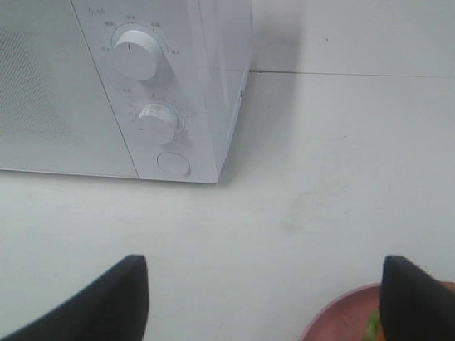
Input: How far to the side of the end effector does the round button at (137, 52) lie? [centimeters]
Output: About 9.8 centimeters to the left, I think.
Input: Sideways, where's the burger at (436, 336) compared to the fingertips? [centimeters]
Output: Around 3.6 centimeters to the right.
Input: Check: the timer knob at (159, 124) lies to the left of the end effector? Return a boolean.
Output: true
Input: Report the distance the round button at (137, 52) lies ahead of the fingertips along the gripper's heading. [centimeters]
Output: Something like 24.7 centimeters.
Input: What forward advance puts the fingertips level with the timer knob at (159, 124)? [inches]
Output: Close to 11.0 inches.
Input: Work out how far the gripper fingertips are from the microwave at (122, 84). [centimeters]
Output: About 31.1 centimeters.
